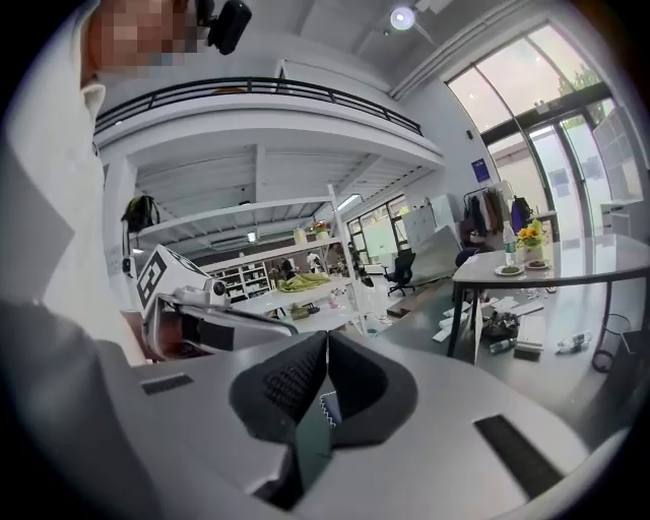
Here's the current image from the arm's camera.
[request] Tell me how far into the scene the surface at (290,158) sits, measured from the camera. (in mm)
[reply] 2232 millimetres
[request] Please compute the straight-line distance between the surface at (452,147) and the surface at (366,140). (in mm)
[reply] 2716 millimetres
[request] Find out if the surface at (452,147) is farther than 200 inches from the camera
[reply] no
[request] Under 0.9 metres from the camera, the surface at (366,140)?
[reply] no
